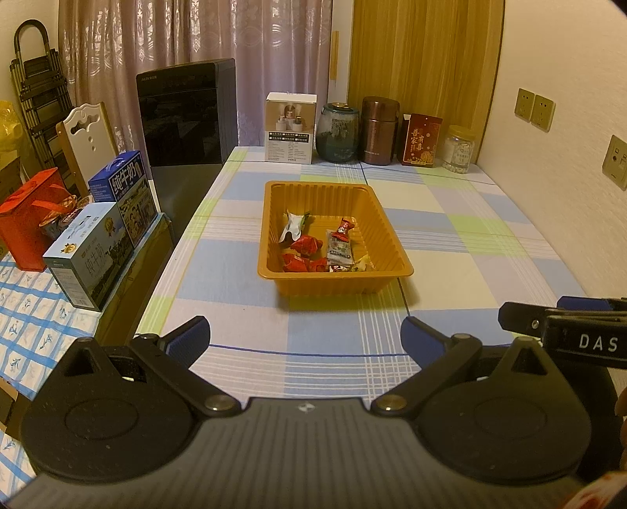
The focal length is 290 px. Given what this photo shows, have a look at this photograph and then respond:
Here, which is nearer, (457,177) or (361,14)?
(361,14)

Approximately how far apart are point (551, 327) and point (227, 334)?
0.354m

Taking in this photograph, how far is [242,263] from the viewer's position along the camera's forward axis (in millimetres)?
473

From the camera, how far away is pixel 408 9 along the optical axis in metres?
0.599

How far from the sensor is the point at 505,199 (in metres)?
0.715

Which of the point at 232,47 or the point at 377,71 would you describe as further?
the point at 232,47

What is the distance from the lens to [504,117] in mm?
709

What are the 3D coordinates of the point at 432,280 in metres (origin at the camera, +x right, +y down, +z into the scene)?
(0.215, 0.054, 0.460)

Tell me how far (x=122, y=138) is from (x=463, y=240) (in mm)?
2095

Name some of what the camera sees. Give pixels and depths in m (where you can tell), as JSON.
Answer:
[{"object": "glass jar", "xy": [336, 130]}, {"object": "white box", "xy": [290, 127], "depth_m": 0.731}, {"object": "black appliance", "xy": [188, 117], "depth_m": 0.880}, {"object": "clear jar", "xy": [458, 148]}, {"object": "red packet", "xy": [419, 141], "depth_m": 0.779}, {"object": "orange plastic tray", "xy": [274, 219]}]

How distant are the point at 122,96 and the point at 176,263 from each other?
5.509 feet

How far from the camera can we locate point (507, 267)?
0.486 m

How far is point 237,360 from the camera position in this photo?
33.9cm

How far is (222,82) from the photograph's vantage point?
86.6 centimetres

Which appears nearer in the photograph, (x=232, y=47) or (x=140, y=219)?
(x=140, y=219)

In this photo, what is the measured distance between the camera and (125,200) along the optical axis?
2.658 ft

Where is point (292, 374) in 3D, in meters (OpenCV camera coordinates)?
(-0.015, 0.150, 0.328)

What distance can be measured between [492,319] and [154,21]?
2000mm
